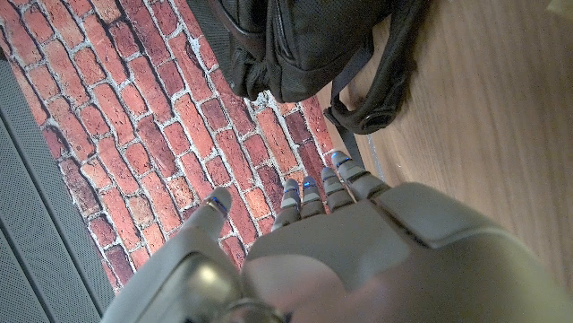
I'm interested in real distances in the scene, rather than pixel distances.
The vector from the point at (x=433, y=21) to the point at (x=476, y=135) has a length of 3.3in.
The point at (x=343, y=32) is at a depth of 4.9in.
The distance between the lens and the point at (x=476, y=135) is 5.8in.
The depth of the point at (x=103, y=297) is 46.0in.
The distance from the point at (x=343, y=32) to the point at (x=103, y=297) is 66.8in.
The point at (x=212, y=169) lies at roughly 24.7in from the camera.
